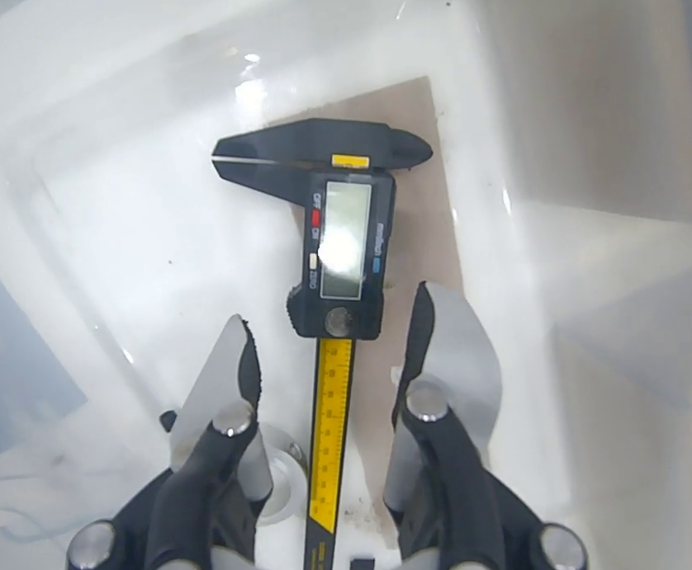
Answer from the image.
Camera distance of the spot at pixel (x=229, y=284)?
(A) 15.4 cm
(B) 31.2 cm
A
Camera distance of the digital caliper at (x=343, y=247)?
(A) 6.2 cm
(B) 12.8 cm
B
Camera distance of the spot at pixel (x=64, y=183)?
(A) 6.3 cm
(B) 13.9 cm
B
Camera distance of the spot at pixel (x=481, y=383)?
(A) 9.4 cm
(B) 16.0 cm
A
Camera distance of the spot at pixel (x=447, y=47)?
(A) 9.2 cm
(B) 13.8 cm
B
